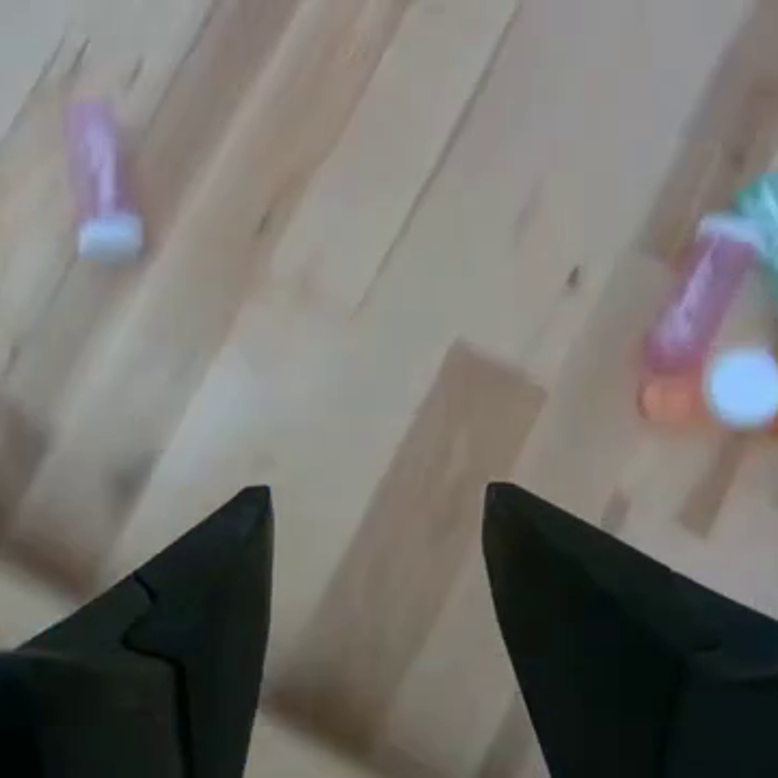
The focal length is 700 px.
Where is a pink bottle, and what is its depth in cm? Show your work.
Pixel: (722, 260)
Edge pixels: (667, 372), (739, 219)
Span in the image = √((739 − 667)² + (372 − 219)²) = 169 px
Actual span ≈ 6.7 cm
Depth = focal length × actual span / span in the image = 700 × 6.7 / 169 = 27.8 cm
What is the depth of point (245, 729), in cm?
8.4
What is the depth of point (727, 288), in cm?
28.9
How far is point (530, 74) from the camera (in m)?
0.313
